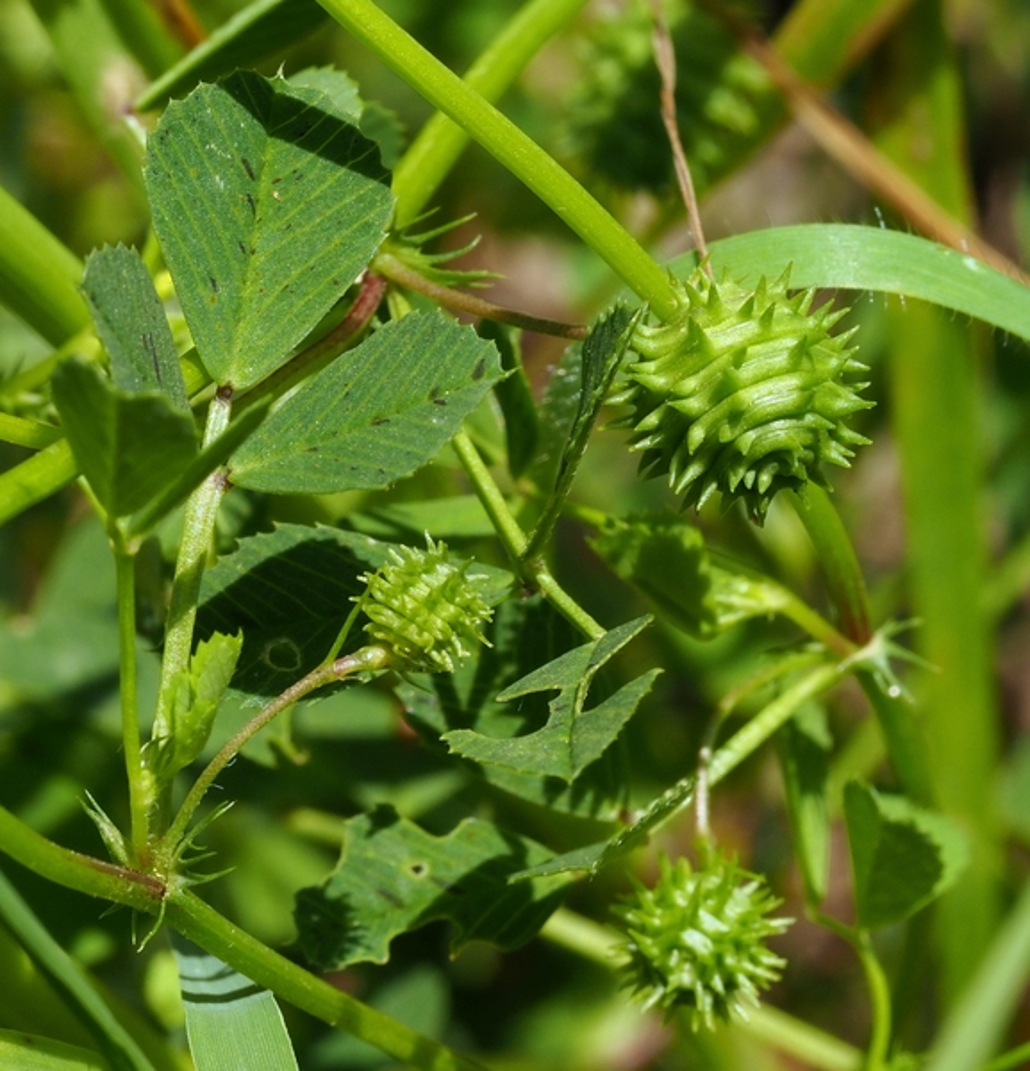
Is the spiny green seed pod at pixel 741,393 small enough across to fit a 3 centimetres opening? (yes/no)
yes
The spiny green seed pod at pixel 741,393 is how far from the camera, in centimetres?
about 9.4 centimetres
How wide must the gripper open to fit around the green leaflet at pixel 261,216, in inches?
about 0.4 inches
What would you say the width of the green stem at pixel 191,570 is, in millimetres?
about 1 millimetre
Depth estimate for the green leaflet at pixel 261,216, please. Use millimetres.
about 100 millimetres
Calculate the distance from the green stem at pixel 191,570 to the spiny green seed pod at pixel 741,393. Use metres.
about 0.026 metres
